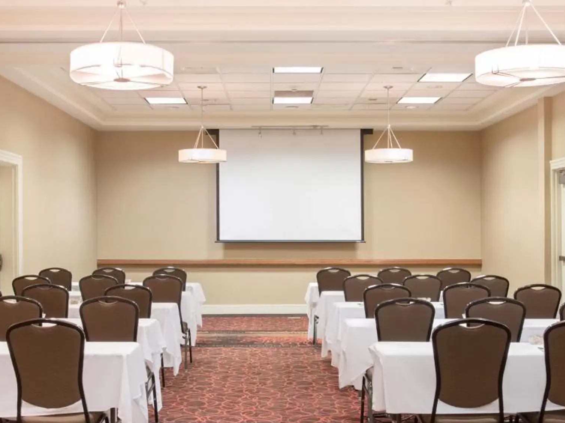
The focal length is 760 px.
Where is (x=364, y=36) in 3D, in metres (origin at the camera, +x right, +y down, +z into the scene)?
(0.81, -1.73, 7.70)

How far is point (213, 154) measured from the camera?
11.9m

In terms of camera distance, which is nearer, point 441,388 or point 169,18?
point 441,388

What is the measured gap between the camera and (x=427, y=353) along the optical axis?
13.8 ft

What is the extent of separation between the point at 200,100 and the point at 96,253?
3839mm

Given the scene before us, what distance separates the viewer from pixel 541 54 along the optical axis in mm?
5030

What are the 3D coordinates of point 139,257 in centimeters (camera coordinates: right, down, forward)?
(-270, 88, 1430)

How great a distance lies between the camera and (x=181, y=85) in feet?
36.8

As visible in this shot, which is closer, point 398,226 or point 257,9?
point 257,9

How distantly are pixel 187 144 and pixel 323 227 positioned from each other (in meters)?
2.99

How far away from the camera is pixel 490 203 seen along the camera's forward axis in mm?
14052

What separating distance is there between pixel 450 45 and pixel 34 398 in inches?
228

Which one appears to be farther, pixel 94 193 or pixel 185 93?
pixel 94 193

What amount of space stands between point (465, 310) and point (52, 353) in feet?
10.6

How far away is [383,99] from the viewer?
12597mm

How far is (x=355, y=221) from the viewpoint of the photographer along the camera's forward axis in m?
14.3

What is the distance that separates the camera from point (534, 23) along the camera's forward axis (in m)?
7.74

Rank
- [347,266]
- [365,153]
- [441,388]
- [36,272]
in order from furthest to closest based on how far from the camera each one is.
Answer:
1. [347,266]
2. [365,153]
3. [36,272]
4. [441,388]

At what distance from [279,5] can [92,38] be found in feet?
6.17

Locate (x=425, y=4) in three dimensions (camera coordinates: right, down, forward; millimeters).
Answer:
(1375, -1988, 7539)

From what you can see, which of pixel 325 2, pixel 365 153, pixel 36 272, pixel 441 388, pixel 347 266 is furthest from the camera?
pixel 347 266

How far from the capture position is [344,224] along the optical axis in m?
14.3

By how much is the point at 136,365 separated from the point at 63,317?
2.21 m
